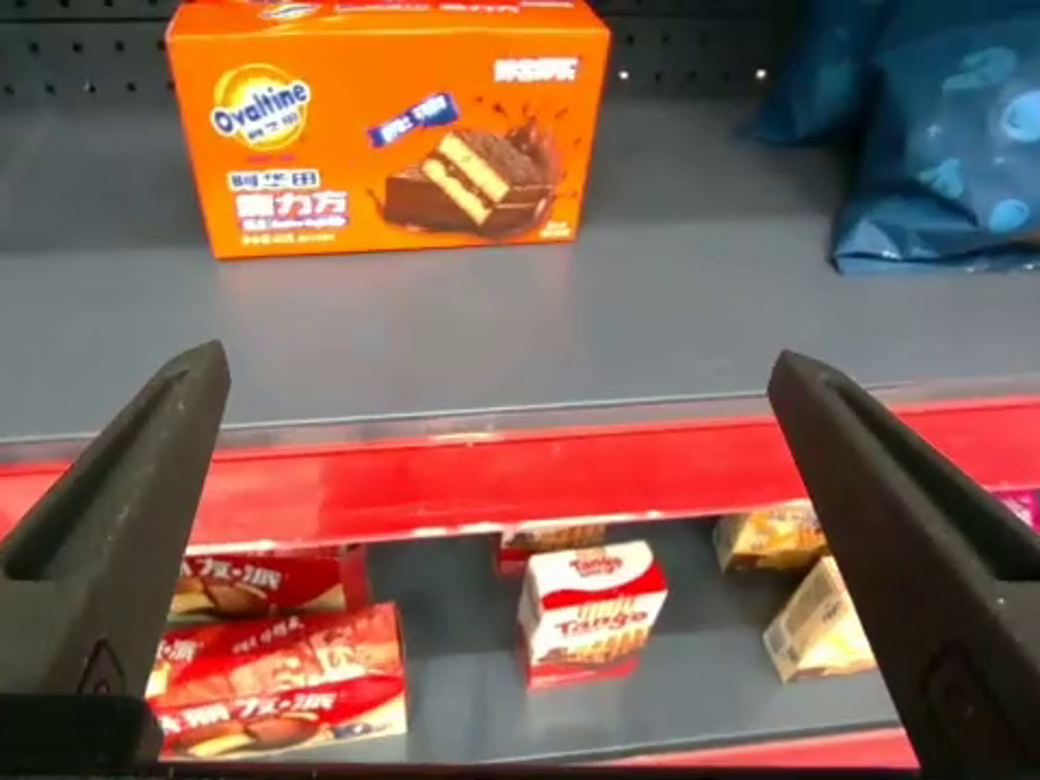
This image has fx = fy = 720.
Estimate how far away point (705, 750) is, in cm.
58.8
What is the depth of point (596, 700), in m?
0.608
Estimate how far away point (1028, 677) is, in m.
0.069
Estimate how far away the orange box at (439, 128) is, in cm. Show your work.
Real span ≈ 18.0 cm
Edge pixels: (185, 128), (594, 128)
Span in the image = 594 - 185 = 409 px
Depth = focal length × real span / span in the image = 720 × 18.0 / 409 = 31.7 cm
